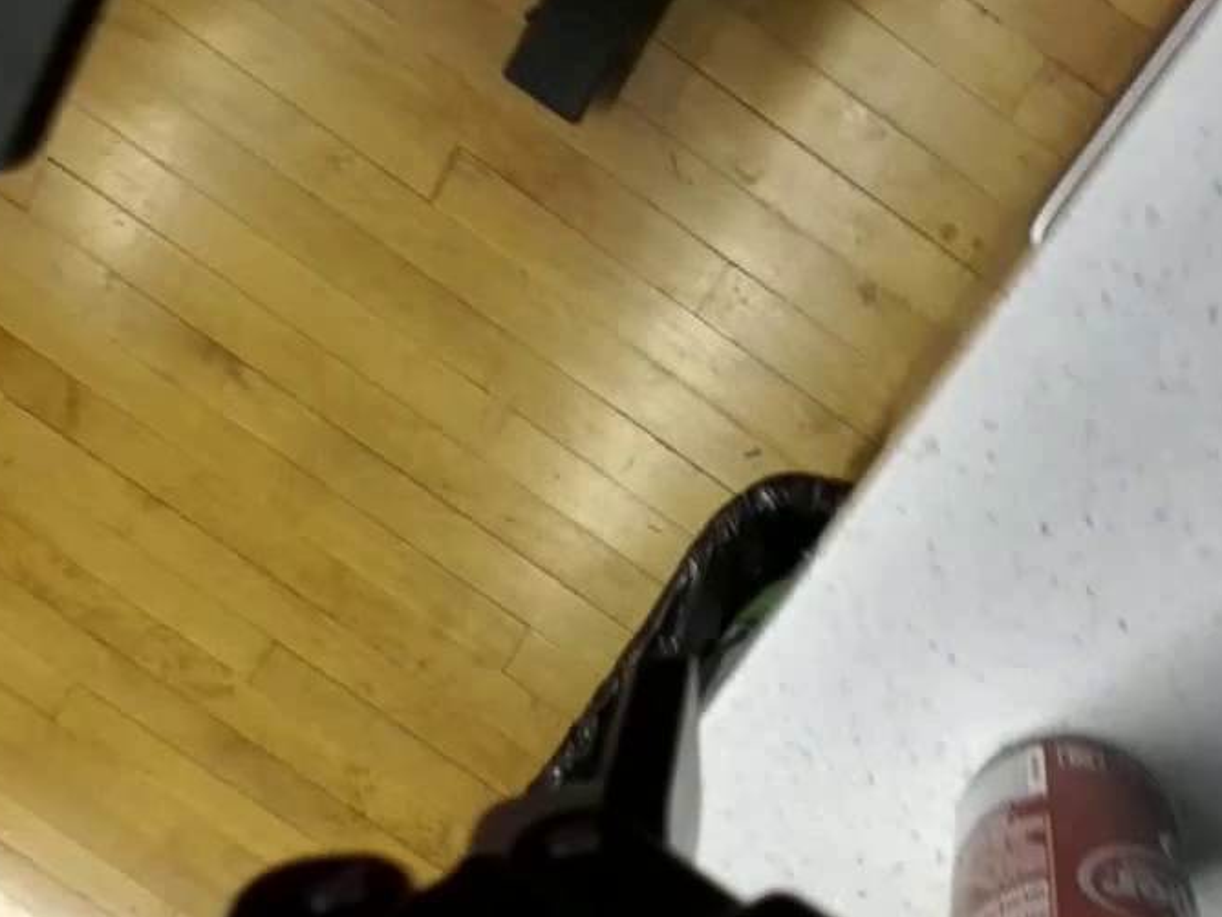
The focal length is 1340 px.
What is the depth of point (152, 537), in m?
1.31
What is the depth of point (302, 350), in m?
1.24
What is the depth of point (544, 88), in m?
1.07
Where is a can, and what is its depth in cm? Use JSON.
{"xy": [1074, 916], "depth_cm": 26.6}
